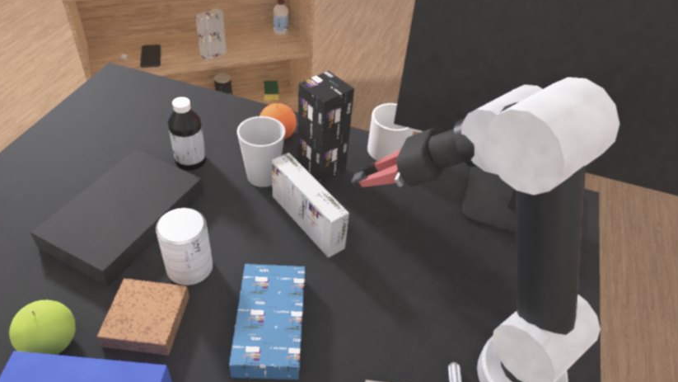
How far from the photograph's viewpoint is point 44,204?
3.240ft

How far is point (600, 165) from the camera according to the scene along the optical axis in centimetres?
95.2

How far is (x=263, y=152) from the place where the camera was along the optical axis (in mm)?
979

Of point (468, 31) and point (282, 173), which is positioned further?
point (282, 173)

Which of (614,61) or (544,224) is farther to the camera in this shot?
(614,61)

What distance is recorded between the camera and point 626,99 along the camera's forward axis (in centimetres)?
85.8

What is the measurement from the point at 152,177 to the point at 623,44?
0.804m

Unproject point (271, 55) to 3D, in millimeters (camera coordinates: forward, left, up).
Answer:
(2191, 269, 538)

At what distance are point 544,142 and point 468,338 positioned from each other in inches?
16.60

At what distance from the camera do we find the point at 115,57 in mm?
2106

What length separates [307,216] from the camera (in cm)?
94.5

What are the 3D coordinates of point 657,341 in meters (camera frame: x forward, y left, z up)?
(1.759, -1.035, -0.487)

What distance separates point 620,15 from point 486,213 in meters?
0.406

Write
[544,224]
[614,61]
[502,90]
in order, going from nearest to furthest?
1. [544,224]
2. [614,61]
3. [502,90]

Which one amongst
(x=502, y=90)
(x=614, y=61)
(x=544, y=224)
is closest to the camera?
(x=544, y=224)

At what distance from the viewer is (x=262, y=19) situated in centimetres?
235.1

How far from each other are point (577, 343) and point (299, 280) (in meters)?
0.407

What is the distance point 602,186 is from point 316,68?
1428 mm

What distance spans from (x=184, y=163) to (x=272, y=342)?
43.8 centimetres

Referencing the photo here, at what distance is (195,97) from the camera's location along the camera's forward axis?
4.069ft

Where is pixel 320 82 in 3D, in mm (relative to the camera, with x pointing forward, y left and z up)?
(965, 33, 190)

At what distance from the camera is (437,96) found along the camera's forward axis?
37.87 inches

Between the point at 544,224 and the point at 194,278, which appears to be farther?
the point at 194,278
